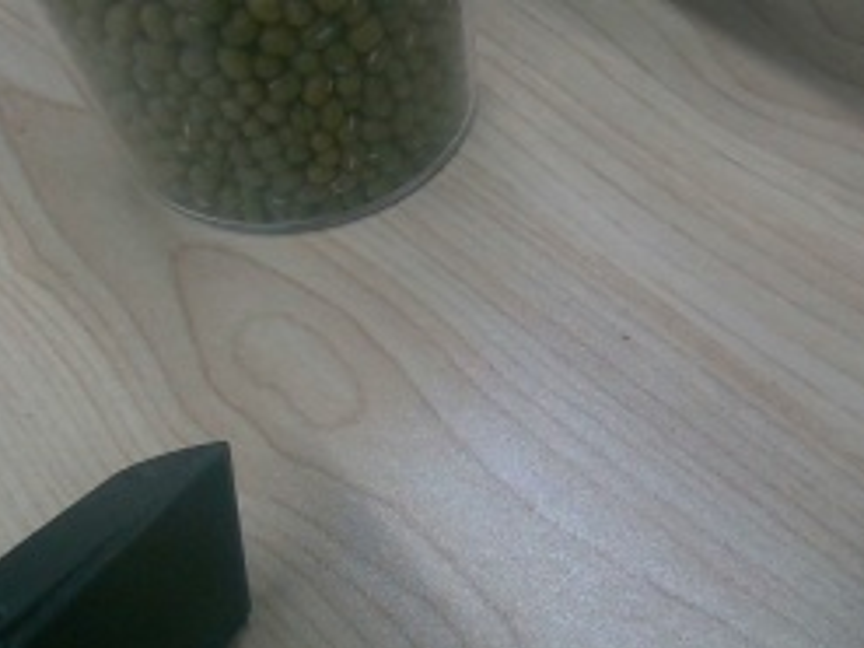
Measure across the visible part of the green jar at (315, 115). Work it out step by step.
True size: about 5.3 cm
Edges: (110, 115), (470, 115)
Size in the image = 470 - 110 = 360 px
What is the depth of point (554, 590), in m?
0.092
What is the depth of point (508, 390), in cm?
10.5
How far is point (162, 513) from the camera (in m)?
0.067
